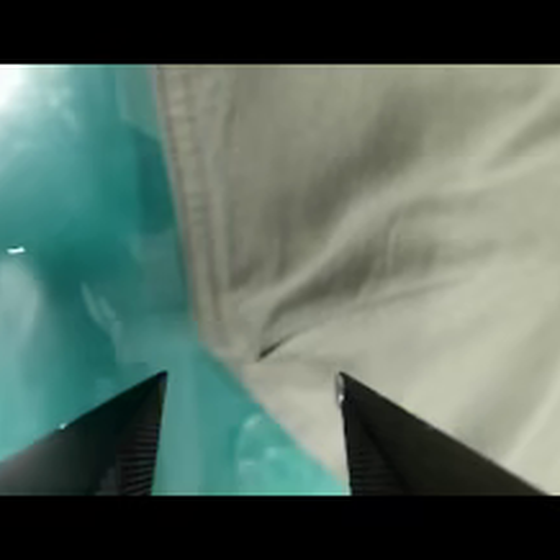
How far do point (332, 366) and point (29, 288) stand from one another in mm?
97

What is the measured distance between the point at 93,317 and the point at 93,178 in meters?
0.040

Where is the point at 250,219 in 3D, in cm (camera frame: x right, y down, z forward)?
(-0.8, -1.6, 16.8)

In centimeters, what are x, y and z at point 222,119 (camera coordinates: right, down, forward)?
(-1.5, -4.1, 15.6)

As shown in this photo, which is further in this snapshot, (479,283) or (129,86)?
(479,283)

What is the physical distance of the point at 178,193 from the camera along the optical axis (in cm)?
16.1

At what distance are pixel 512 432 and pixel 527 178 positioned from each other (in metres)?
0.108

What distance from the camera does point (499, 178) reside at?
0.620 feet

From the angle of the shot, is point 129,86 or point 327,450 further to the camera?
point 327,450

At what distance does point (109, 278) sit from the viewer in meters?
0.167

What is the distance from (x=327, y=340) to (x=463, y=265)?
0.164ft

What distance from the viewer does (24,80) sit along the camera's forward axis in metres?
0.141

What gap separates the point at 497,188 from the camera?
0.626 feet

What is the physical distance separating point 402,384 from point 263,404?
50 millimetres

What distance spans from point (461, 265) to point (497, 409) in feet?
0.233

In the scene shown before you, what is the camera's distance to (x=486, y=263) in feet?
0.667

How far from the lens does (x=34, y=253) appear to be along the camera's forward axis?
6.19 inches

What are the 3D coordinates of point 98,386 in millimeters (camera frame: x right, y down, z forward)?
(-54, 32, 181)

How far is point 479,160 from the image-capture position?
0.183 metres

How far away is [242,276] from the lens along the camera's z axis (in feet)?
0.573
